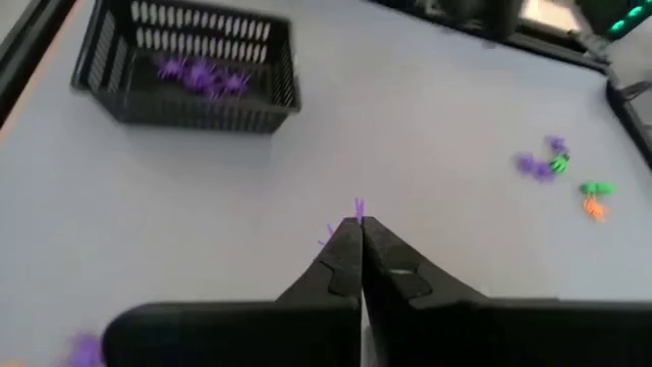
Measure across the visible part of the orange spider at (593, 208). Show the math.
Actual span ≈ 2.9 cm
Endpoints: (585, 199), (604, 220)
Span in pixels = √((604 − 585)² + (220 − 199)²) = 28 px
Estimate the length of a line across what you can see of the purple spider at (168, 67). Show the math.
Actual span ≈ 2.2 cm
Endpoints: (159, 67), (184, 67)
Span in pixels = 184 − 159 = 25 px
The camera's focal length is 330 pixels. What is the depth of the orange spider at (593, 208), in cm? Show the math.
Distance = focal length × actual span / span in pixels = 330 × 2.9 / 28 = 34.2 cm
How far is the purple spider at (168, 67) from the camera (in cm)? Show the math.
Distance = focal length × actual span / span in pixels = 330 × 2.2 / 25 = 29.0 cm
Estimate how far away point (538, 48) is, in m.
0.484
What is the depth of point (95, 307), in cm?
21.3
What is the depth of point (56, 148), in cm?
24.7
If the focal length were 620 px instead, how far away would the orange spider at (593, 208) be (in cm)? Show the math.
Distance = focal length × actual span / span in pixels = 620 × 2.9 / 28 = 64.2 cm
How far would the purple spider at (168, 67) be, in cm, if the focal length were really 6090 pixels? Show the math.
Distance = focal length × actual span / span in pixels = 6090 × 2.2 / 25 = 535.9 cm
